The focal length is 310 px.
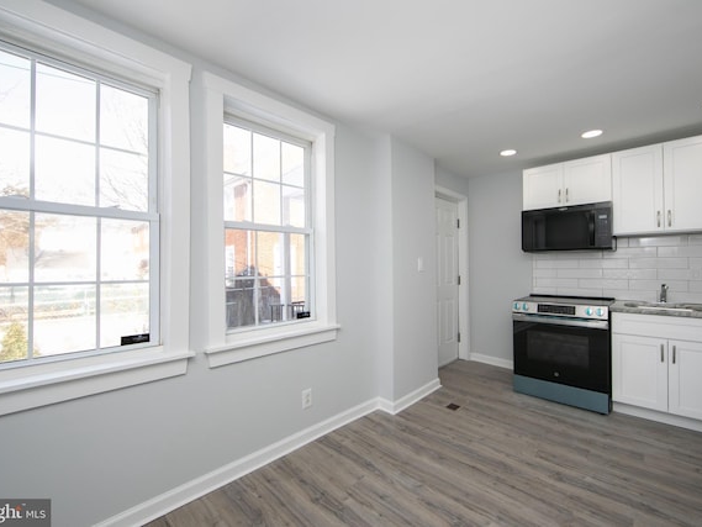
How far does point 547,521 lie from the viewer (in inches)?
62.9

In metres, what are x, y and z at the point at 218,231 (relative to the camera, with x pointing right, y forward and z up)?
(-0.80, 1.95, 0.19)

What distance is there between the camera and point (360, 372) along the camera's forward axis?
2.82 m

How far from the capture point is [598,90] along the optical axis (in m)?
2.11

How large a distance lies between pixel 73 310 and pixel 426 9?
2210 millimetres

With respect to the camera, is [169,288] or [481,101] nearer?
[169,288]

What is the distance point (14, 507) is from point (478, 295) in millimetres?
4298

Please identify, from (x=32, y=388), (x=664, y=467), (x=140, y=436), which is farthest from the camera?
(x=664, y=467)

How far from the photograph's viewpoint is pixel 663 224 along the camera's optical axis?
270 cm

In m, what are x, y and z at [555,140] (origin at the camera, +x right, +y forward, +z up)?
(1.96, 2.94, 1.18)

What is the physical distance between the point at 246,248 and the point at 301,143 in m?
0.98

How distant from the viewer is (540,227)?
338 cm

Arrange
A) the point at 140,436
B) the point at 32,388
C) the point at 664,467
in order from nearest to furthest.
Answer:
the point at 32,388 < the point at 140,436 < the point at 664,467

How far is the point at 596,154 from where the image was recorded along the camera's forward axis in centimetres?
325

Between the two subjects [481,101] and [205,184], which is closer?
[205,184]

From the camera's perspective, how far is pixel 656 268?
9.71 ft

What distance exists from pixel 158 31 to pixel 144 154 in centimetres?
63

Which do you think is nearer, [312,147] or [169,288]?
[169,288]

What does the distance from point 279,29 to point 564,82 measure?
1810 millimetres

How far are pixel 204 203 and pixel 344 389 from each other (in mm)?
1823

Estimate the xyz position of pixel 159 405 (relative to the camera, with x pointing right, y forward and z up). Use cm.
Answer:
(-101, 171, -75)

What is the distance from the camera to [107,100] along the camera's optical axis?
1.69 metres

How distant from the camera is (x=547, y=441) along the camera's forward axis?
7.62 feet
